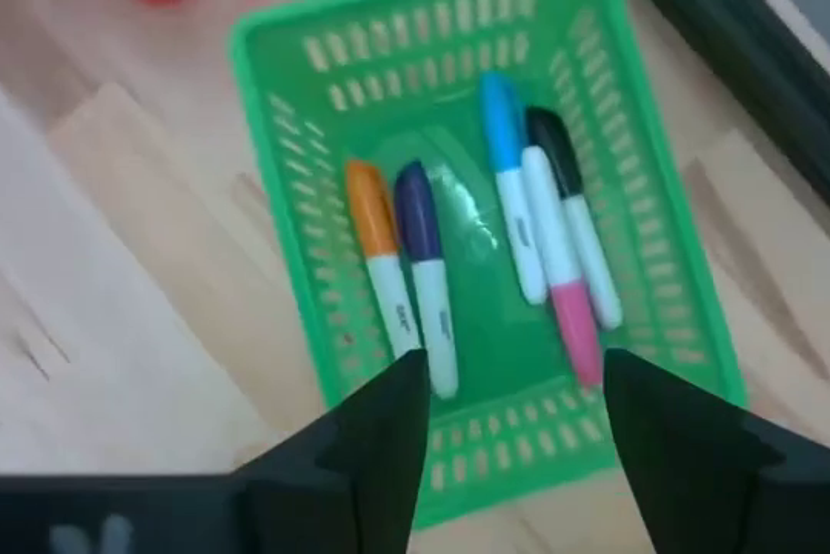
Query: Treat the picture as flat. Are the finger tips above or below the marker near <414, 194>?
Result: The finger tips appear below the marker near <414, 194> in the picture.
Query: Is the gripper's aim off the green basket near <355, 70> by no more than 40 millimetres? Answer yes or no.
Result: no
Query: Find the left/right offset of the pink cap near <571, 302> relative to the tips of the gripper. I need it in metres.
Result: Best guess: 0.03 metres right.
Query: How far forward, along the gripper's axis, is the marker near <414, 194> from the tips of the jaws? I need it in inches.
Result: Approx. 4 inches.
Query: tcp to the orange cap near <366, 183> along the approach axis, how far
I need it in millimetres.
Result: 89 millimetres.
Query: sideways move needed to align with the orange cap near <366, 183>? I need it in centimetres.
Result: Approximately 5 centimetres left.
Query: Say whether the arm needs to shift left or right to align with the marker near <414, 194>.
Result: Should be left.
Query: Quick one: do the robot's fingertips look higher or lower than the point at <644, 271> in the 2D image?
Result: The robot's fingertips are lower in the 2D image.
